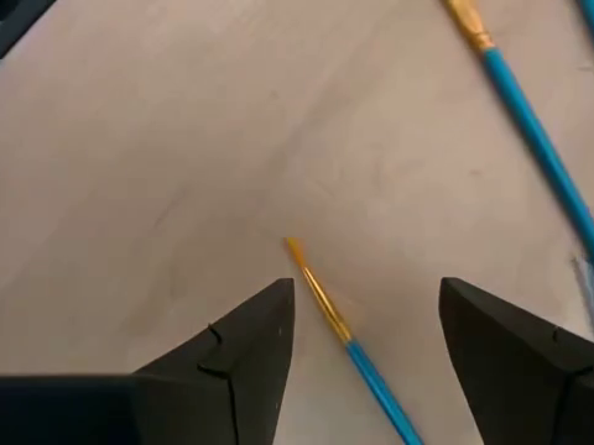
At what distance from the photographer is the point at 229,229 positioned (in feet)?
0.411

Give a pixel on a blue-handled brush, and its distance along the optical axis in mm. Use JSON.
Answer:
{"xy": [344, 328], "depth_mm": 123}

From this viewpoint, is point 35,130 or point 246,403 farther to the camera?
point 35,130

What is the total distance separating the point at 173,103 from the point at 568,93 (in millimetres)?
129

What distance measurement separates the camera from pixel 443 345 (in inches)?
4.84

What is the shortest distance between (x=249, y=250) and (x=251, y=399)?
61 mm

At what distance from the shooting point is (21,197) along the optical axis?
127 millimetres

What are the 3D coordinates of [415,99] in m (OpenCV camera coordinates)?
(0.038, -0.040, 0.126)

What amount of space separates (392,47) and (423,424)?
121mm

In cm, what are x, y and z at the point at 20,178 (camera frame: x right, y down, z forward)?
(-8.4, -1.3, 12.7)

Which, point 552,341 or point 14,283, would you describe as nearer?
point 552,341

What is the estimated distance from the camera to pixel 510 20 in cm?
12.7

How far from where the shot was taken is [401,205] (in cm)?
12.5

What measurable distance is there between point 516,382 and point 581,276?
3.11 inches

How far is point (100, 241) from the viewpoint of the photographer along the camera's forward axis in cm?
12.6

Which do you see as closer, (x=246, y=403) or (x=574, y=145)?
(x=246, y=403)

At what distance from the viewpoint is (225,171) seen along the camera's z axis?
12.6 centimetres

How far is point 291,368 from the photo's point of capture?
0.123 metres
